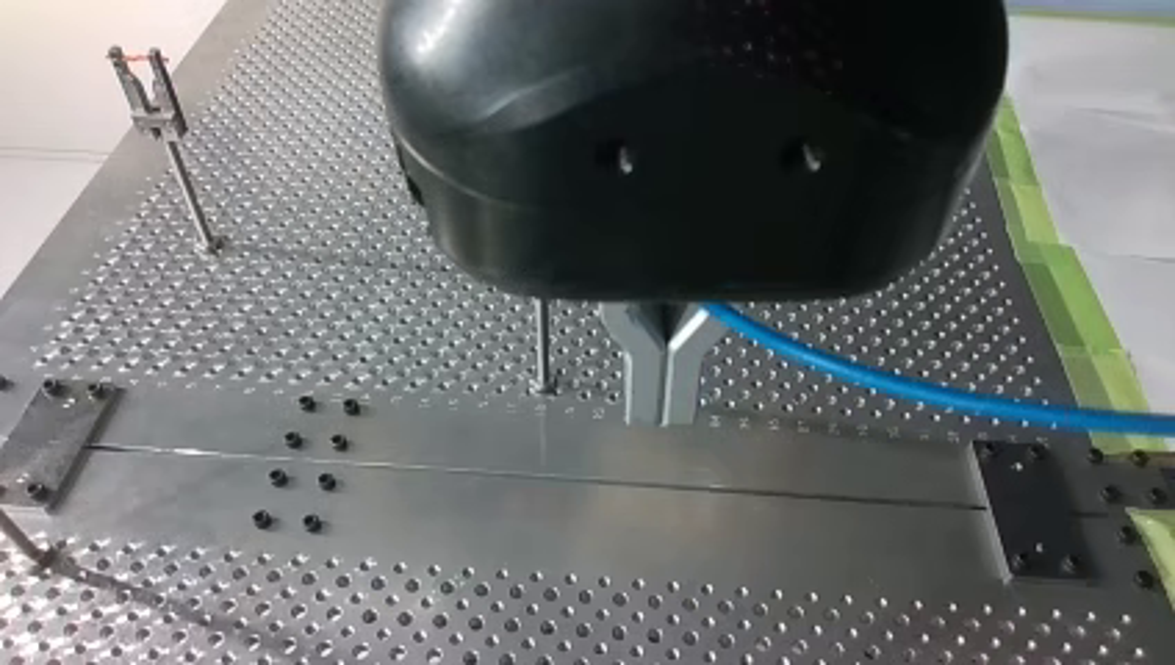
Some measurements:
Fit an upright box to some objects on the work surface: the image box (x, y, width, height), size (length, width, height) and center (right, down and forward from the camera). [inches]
metal post: [532, 299, 22, 94]; [1.6, 0.5, 1.8]; [-1.2, 0.4, 23.1] in

